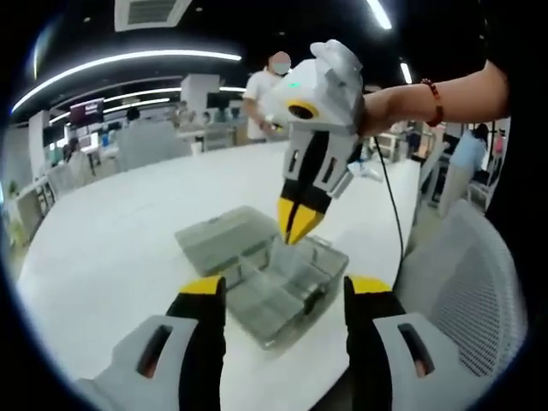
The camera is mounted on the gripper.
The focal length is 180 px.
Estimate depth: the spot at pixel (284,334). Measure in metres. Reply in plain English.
The spot at pixel (284,334) sits 0.174 m from the camera.
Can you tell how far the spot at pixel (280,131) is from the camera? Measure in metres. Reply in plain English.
The spot at pixel (280,131) appears at a camera distance of 1.560 m.
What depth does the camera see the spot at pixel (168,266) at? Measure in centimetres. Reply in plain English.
The z-distance from the camera to the spot at pixel (168,266) is 25.2 cm.
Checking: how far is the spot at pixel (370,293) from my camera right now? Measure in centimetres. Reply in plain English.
Seen from the camera, the spot at pixel (370,293) lies at a depth of 7.9 cm.
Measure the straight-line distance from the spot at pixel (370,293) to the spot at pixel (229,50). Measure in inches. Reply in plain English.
The real-world distance between the spot at pixel (370,293) and the spot at pixel (229,50) is approximately 185.6 in.
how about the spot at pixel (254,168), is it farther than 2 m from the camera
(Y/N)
N.
